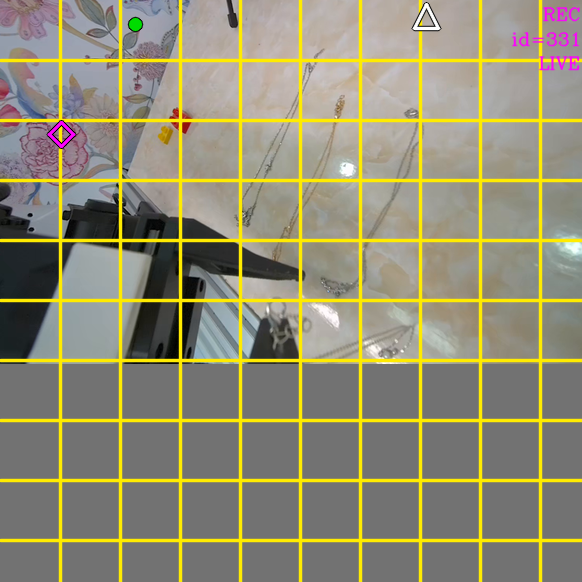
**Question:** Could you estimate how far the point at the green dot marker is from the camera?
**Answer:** 64.7 centimeters

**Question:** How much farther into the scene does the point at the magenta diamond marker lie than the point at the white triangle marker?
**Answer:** 33.4 centimeters

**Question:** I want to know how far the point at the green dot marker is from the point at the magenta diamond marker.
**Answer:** 31.3 centimeters

